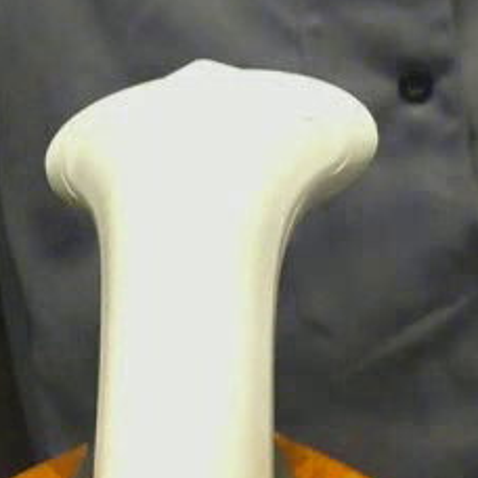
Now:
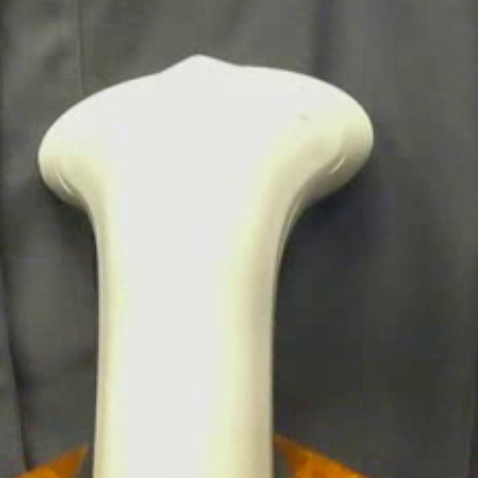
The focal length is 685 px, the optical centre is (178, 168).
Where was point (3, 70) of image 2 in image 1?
out of view
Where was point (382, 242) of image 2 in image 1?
out of view
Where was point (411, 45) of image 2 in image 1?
out of view
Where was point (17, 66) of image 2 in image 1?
out of view
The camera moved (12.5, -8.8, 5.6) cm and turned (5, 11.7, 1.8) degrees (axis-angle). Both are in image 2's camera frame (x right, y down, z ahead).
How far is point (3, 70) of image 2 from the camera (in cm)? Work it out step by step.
In image 1: out of view, so can't triangulate
Estimated depth ≈ 26.4 cm
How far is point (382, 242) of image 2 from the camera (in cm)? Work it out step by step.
In image 1: out of view, so can't triangulate
Estimated depth ≈ 24.2 cm
